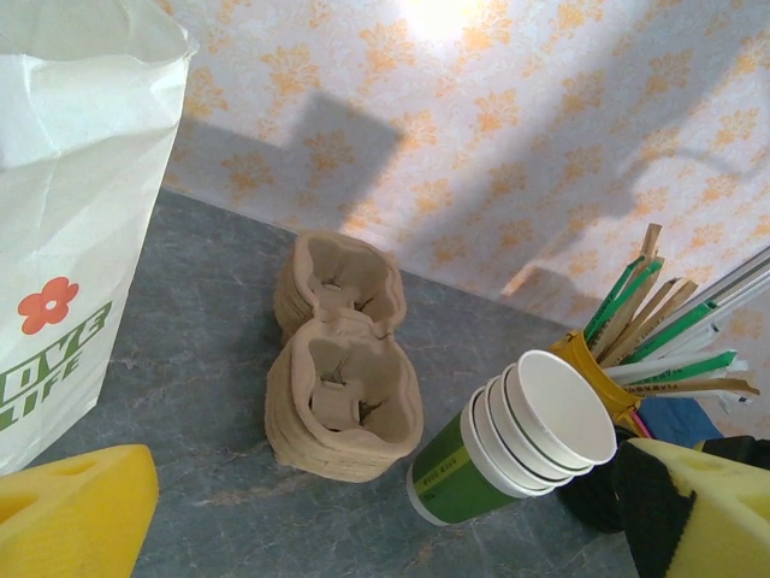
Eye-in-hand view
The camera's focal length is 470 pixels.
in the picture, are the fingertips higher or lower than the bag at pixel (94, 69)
lower
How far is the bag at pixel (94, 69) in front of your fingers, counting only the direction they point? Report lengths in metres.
0.079
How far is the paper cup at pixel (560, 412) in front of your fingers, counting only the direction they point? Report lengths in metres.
0.203
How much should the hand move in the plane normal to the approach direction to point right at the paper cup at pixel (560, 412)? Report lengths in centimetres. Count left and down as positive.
[-12.7, 15.7]
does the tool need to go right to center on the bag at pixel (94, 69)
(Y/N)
N
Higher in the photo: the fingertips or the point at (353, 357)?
the point at (353, 357)
